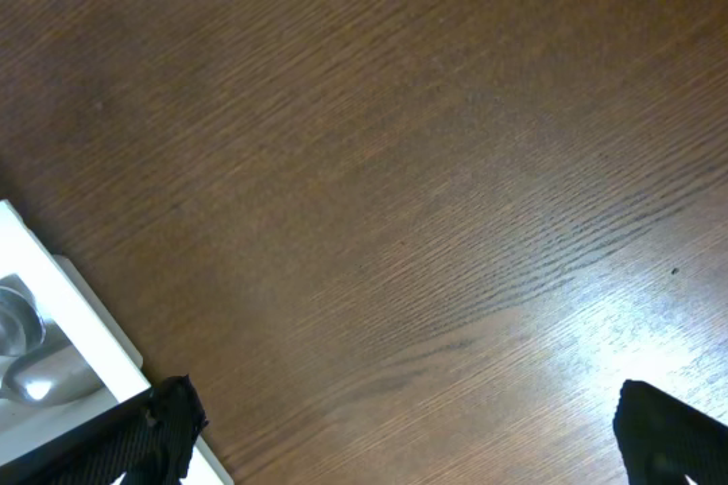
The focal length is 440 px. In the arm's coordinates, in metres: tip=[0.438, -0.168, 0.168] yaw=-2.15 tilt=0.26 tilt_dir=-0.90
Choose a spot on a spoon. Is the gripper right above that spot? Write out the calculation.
Spoon: pixel (49, 377)
Spot straight below the gripper: (379, 247)
Offset right in the image ≈ -0.191 m
Offset up in the image ≈ -0.072 m
Image right, in the arm's axes = (cos(yaw), sin(yaw)) = (cos(-2.15), sin(-2.15)) = (-0.547, -0.837)
Image up, in the arm's axes = (-sin(yaw), cos(yaw)) = (0.837, -0.547)
Move = offset right × image right + offset up × image up = -0.191 × (-0.547, -0.837) + (-0.072) × (0.837, -0.547) = (0.044, 0.199) m
Goal = tip + move = (0.438, -0.168) + (0.044, 0.199) = (0.482, 0.031) m
Length of the move = √(0.044² + 0.199²) = 0.204 m
Lined up (within 0.02 m)? 0.204 ≥ 0.02, so no
